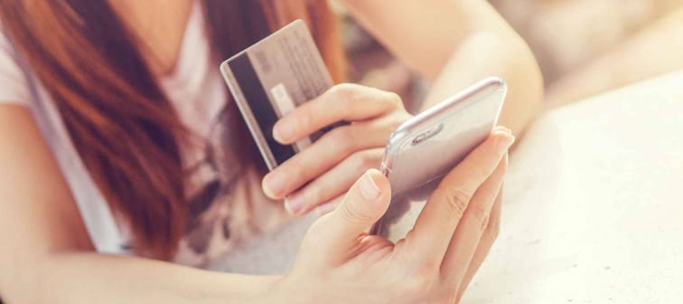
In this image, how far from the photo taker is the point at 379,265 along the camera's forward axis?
42cm

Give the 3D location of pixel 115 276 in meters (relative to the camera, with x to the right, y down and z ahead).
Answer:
(-0.20, 0.11, 0.53)

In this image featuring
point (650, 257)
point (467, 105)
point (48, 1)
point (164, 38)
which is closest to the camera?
point (467, 105)

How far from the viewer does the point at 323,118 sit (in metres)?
0.52

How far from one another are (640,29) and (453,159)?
2.20ft

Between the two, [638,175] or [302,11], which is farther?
[302,11]

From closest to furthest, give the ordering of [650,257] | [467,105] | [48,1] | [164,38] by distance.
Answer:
[467,105] → [650,257] → [48,1] → [164,38]

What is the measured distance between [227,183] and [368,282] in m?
0.39

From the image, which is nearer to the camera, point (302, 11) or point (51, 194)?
point (51, 194)

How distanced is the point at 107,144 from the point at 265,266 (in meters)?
0.23

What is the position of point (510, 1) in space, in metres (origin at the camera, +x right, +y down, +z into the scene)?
(0.27, -0.24, 0.96)

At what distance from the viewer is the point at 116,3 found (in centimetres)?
67

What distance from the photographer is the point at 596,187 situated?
61cm

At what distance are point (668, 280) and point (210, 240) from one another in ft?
1.66

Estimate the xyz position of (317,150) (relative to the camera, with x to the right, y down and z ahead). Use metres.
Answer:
(-0.02, 0.00, 0.53)

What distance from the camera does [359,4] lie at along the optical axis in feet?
2.74

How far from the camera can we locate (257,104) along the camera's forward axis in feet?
1.73

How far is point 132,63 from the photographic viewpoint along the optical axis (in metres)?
0.68

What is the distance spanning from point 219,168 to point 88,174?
0.16 metres

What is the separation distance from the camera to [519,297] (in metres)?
0.51

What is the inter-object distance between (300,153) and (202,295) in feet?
0.47

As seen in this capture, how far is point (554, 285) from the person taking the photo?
1.67 ft
